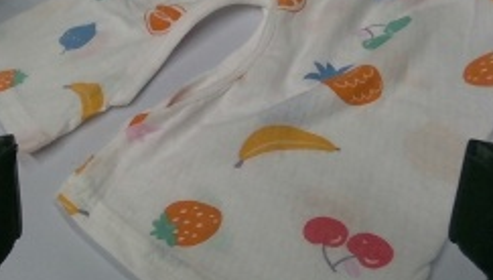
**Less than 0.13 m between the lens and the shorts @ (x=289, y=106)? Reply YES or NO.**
NO

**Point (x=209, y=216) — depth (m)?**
0.194 m

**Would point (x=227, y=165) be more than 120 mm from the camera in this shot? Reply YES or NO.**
YES

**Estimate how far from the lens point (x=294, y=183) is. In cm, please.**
20.0 cm

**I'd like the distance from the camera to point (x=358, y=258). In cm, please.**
17.6 cm

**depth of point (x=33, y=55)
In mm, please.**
292 mm

